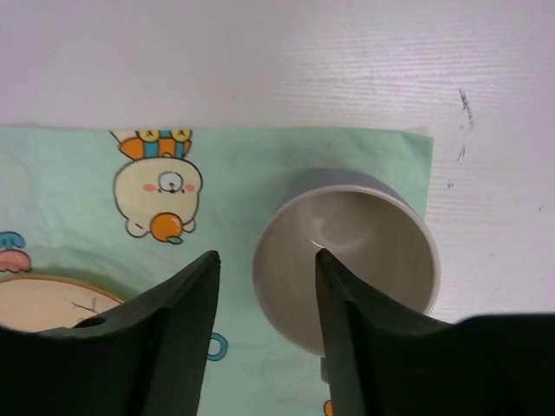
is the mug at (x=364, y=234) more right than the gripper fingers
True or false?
true
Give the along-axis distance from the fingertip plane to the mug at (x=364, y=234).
Roughly 0.060 meters.
